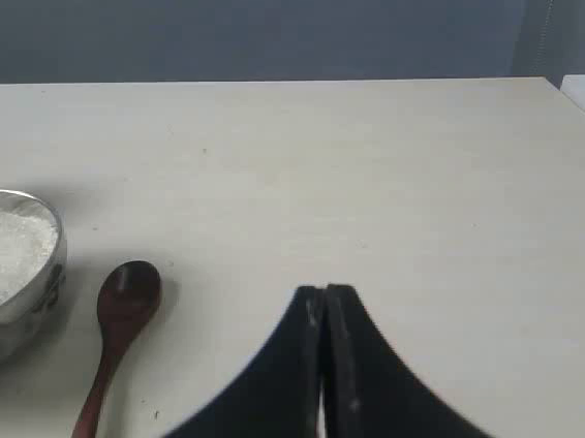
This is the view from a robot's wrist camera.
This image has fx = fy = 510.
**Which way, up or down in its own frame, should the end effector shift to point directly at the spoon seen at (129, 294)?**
Down

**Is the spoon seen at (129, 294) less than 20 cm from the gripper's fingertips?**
No

